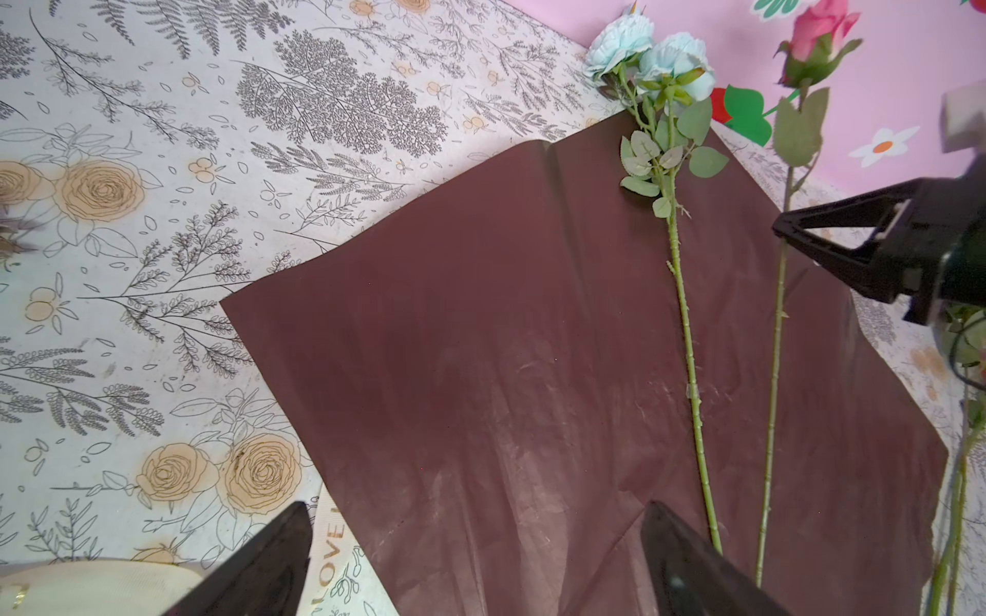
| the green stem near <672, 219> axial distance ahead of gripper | 292 mm |
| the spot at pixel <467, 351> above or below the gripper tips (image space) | above |
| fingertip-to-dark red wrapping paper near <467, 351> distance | 155 mm |
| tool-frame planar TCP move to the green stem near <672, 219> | right: 201 mm, up: 19 mm |
